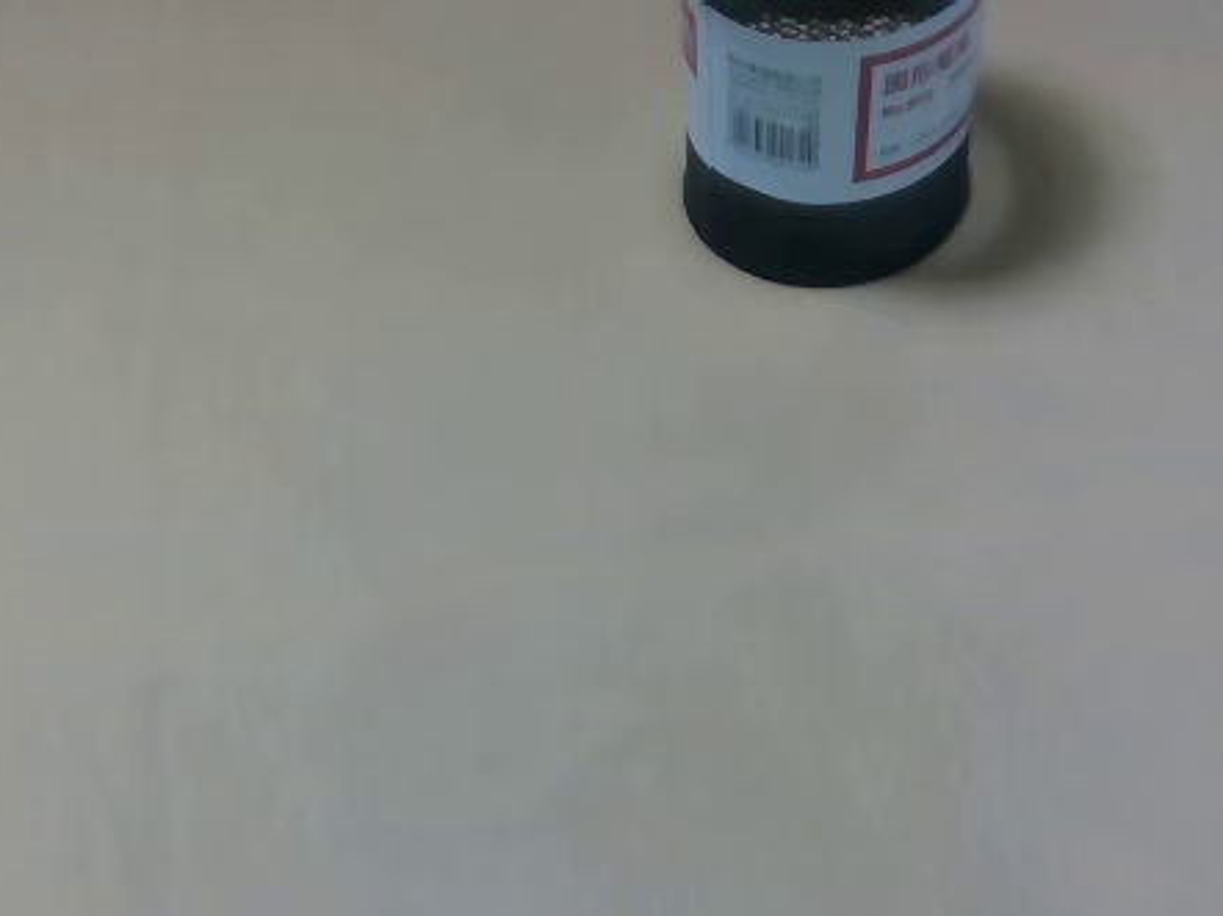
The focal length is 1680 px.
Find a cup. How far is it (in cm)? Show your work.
Pixel: (831, 125)
Opposite edges: (687, 143), (967, 143)
Span in pixels = 967 - 687 = 280 px
Physical span ≈ 7.4 cm
Distance = focal length × physical span / span in pixels = 1680 × 7.4 / 280 = 44.4 cm
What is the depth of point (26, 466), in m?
0.46
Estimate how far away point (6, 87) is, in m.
0.54
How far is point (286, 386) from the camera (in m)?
0.46
